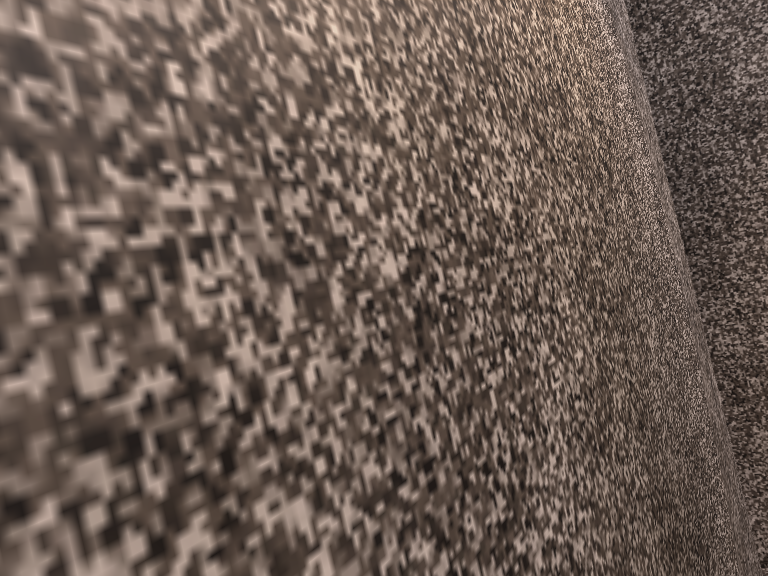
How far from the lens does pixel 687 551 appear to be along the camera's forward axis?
60.2 cm

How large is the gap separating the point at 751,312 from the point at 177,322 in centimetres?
138.8

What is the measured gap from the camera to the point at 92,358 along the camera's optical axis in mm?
137

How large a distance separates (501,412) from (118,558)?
0.212 m

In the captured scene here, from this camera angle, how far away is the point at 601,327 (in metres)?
0.504

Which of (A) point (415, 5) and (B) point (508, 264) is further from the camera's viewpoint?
(B) point (508, 264)

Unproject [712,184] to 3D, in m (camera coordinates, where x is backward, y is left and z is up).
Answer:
(-1.292, -0.688, 0.217)

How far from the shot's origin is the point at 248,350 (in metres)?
0.176

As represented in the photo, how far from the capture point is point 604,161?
2.133ft

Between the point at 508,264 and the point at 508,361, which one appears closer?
the point at 508,361

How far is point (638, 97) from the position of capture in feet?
3.193

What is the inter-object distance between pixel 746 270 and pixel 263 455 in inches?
53.40

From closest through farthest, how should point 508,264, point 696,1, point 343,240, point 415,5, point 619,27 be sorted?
point 343,240
point 415,5
point 508,264
point 619,27
point 696,1

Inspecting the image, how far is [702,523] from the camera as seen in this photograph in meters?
0.697

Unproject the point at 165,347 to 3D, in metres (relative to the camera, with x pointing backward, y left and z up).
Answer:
(-0.153, 0.054, -0.015)

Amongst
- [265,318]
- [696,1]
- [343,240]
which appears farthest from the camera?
[696,1]

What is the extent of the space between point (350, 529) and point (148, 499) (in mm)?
76

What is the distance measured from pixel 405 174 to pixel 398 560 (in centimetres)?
15.8

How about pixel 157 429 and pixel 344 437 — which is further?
pixel 344 437

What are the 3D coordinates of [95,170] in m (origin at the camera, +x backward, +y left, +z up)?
(-0.147, 0.069, 0.028)

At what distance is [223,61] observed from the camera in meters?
0.192

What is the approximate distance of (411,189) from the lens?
0.278m

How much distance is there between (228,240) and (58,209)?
0.162 feet
